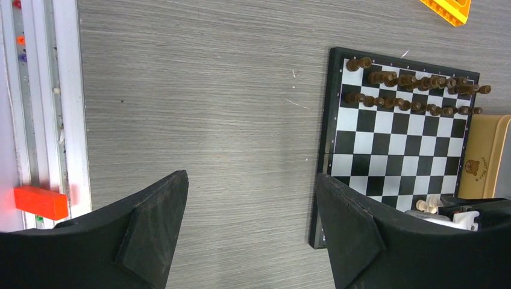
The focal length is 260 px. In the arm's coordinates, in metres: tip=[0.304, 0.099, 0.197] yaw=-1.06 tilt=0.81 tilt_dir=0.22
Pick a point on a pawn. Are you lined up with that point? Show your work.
Pawn: at (363, 63)
Going straight down, the gripper lands at: (210, 145)
Gap right in the picture ~ 0.184 m
Gap up in the picture ~ 0.101 m
Picture right, in the arm's axes = (cos(yaw), sin(yaw)) = (cos(-1.06), sin(-1.06)) = (0.489, -0.872)
Picture up, in the arm's axes = (-sin(yaw), cos(yaw)) = (0.872, 0.489)
Move = gap right * picture right + gap up * picture up = 0.184 * (0.489, -0.872) + 0.101 * (0.872, 0.489) = (0.178, -0.111) m
Goal = tip + move = (0.304, 0.099) + (0.178, -0.111) = (0.482, -0.012) m
Distance to move = sqrt(0.178**2 + (-0.111)**2) = 0.210 m
Lined up (within 0.02 m)? 0.210 >= 0.02, so no
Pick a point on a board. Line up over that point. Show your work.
Board: at (393, 150)
Going straight down, the gripper lands at: (210, 145)
Gap right in the picture ~ 0.274 m
Gap up in the picture ~ -0.015 m
Picture right, in the arm's axes = (cos(yaw), sin(yaw)) = (cos(-1.06), sin(-1.06)) = (0.489, -0.872)
Picture up, in the arm's axes = (-sin(yaw), cos(yaw)) = (0.872, 0.489)
Move = gap right * picture right + gap up * picture up = 0.274 * (0.489, -0.872) + (-0.015) * (0.872, 0.489) = (0.121, -0.246) m
Goal = tip + move = (0.304, 0.099) + (0.121, -0.246) = (0.425, -0.147) m
Distance to move = sqrt(0.121**2 + (-0.246)**2) = 0.274 m
Lined up before the move (within 0.02 m)? 0.274 >= 0.02, so no
